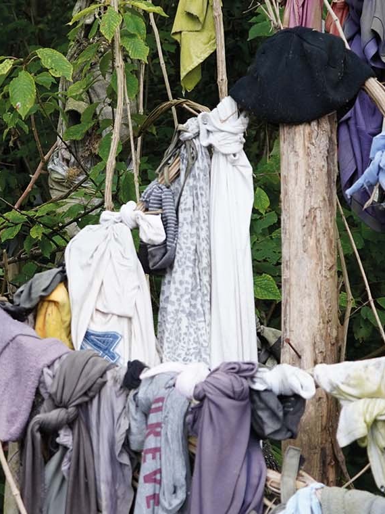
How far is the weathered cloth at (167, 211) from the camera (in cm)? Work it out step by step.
Opposite edges: (160, 181), (157, 274)
Real size ≈ 29.1 cm
Apparent size = √((160 - 157)² + (274 - 181)²) = 93 px
Focal length ≈ 1280 px
Depth = focal length × real size / apparent size = 1280 × 29.1 / 93 = 400.5 cm
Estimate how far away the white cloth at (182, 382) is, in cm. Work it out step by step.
Opposite edges: (139, 375), (193, 397)
Real size ≈ 15.3 cm
Apparent size = √((193 - 139)² + (397 - 375)²) = 58 px
Depth = focal length × real size / apparent size = 1280 × 15.3 / 58 = 337.7 cm
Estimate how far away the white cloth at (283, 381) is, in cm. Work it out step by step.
Opposite edges: (255, 374), (316, 386)
Real size ≈ 15.8 cm
Apparent size = √((316 - 255)² + (386 - 374)²) = 62 px
Depth = focal length × real size / apparent size = 1280 × 15.8 / 62 = 326.2 cm
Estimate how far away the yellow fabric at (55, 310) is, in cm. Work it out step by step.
Opposite edges: (62, 281), (65, 344)
Real size ≈ 19.7 cm
Apparent size = √((65 - 62)² + (344 - 281)²) = 63 px
Depth = focal length × real size / apparent size = 1280 × 19.7 / 63 = 400.3 cm
